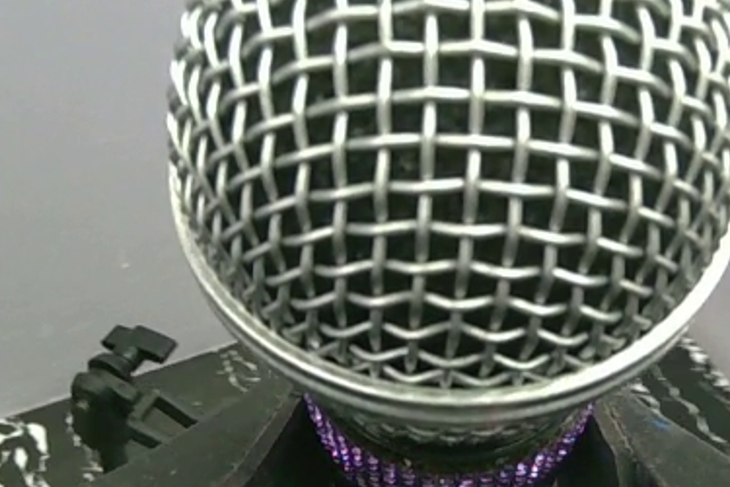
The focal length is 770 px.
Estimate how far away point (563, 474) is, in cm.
12.9
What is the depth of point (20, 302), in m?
0.490
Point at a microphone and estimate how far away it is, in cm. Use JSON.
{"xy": [460, 115], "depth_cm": 5.7}
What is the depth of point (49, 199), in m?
0.443
